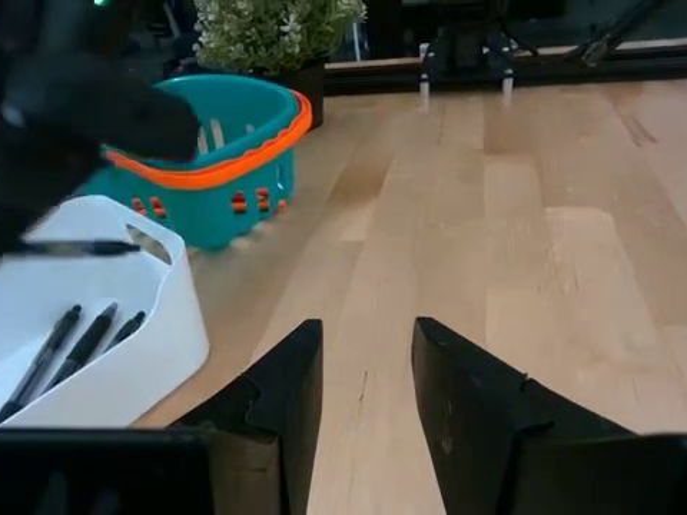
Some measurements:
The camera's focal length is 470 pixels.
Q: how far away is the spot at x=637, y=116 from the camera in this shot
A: 19.9 in
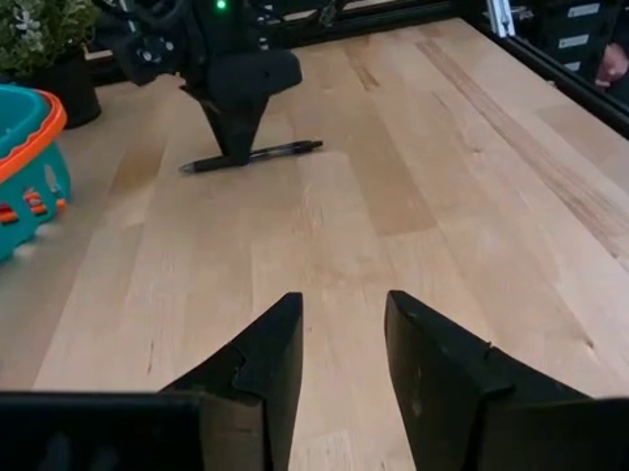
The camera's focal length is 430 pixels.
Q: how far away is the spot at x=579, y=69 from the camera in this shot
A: 28.4 in
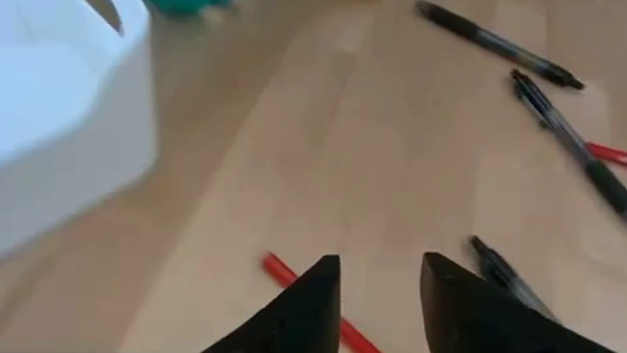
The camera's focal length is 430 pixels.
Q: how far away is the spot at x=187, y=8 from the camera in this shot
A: 11.8 in
